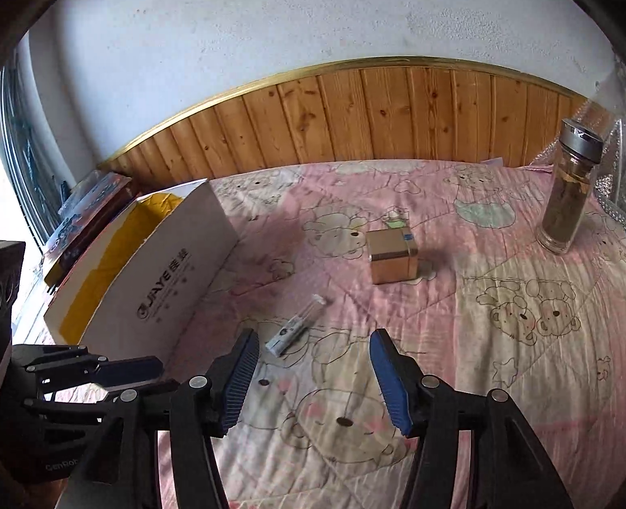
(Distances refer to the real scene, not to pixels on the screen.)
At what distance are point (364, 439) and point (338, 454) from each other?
25mm

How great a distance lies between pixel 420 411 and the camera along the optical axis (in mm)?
63

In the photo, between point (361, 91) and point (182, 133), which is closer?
point (361, 91)

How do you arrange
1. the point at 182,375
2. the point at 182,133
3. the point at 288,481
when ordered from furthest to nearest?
the point at 182,133 > the point at 182,375 > the point at 288,481

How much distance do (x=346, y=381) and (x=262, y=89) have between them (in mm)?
575

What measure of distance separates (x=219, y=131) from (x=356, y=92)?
0.359 metres

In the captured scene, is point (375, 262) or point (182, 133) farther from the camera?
point (182, 133)

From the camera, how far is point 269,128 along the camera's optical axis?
0.538 meters

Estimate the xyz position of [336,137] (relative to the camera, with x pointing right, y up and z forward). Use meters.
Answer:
(0.052, 0.264, 0.518)

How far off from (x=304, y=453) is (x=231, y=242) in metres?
0.314

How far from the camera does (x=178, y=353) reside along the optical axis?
26.2cm

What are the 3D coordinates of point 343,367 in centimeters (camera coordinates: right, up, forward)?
(2.9, -10.5, 21.2)

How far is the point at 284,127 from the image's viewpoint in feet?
1.731

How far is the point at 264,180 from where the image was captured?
0.557m

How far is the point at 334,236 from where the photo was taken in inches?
13.88

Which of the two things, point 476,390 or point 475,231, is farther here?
point 475,231

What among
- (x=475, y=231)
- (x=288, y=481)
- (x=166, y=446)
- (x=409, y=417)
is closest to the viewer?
(x=409, y=417)

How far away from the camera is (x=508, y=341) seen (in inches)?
7.04

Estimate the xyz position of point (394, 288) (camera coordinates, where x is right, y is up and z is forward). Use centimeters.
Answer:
(9.1, -3.7, 26.5)

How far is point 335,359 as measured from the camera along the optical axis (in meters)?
0.220

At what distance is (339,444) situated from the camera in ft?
0.525

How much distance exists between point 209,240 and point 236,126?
1.235 feet

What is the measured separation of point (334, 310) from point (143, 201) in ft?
1.359
